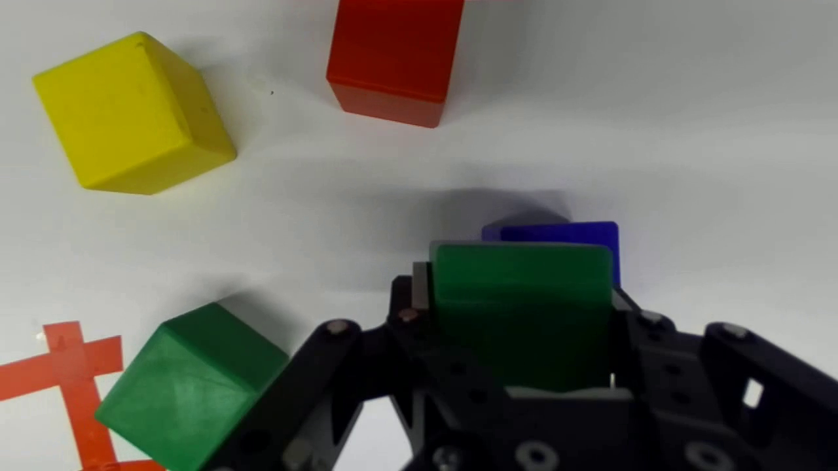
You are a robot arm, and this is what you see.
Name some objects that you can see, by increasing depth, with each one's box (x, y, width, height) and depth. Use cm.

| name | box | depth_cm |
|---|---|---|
| yellow cube | [33, 32, 203, 162] | 18.0 |
| red block | [327, 0, 137, 128] | 18.1 |
| blue cube | [482, 221, 139, 66] | 18.4 |

